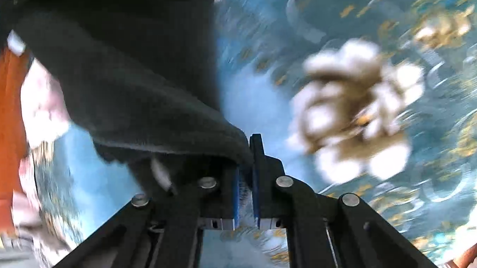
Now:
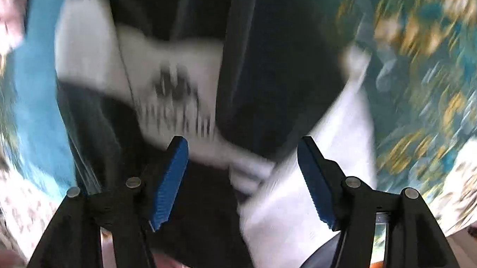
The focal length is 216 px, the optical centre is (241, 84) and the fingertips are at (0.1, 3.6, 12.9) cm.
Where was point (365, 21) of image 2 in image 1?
[403, 33]
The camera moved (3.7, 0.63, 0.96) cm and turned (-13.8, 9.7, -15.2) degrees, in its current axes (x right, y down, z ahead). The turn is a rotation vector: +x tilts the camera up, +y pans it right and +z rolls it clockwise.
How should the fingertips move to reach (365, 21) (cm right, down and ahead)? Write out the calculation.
In image 1: (403, 33)
Lens distortion: too large to triangulate
Depth ≈ 20.4 cm
Right of the camera ≈ 13.8 cm
Down from the camera ≈ -7.0 cm
Offset = (right, down, depth) − fingertips = (13.8, -7.0, 20.4) − (0.1, 3.6, 12.9) = (13.7, -10.6, 7.5) cm
Between the fingers? no
